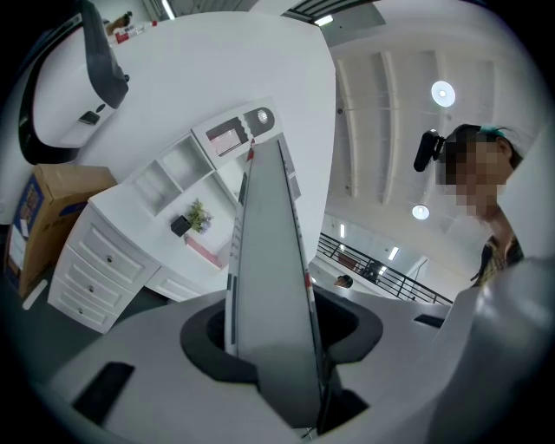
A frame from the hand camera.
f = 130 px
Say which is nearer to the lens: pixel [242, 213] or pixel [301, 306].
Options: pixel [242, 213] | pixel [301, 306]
pixel [301, 306]
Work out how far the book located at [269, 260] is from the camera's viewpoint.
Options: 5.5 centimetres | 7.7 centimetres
7.7 centimetres
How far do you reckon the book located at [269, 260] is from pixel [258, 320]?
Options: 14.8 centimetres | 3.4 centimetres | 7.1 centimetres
3.4 centimetres
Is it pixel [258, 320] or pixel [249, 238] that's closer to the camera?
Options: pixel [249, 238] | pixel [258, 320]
pixel [258, 320]
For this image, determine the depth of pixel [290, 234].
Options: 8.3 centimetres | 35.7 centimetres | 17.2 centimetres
8.3 centimetres
